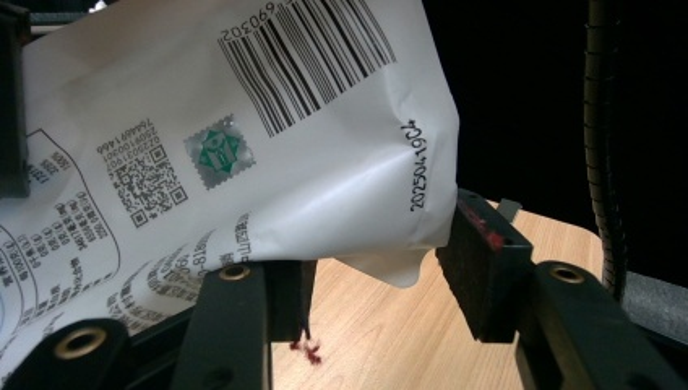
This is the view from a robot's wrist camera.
Operator: please estimate depth for the spot at (401,309)
Robot: About 27.1 cm.
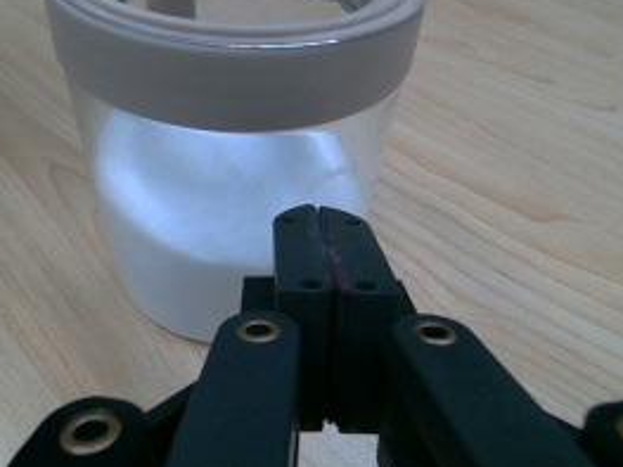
Operator: please estimate depth for the white powder near (212,233)
Robot: About 11.7 cm.
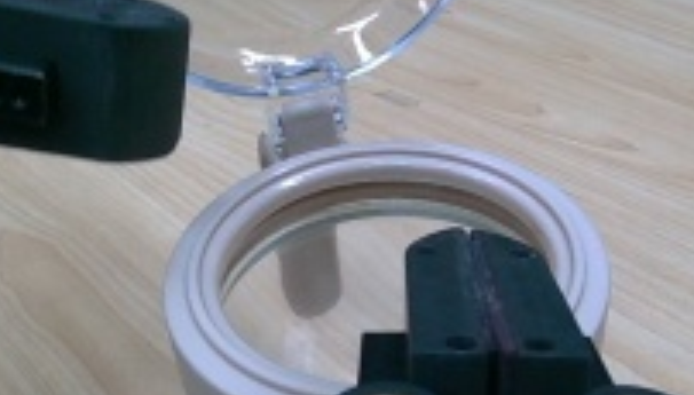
Operator: please estimate depth for the spot at (304,91)
Robot: About 16.5 cm.
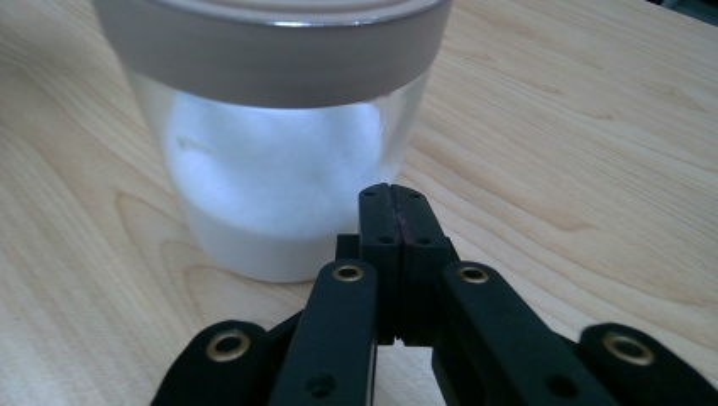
Operator: please estimate depth for the spot at (456,66)
Robot: About 23.2 cm.
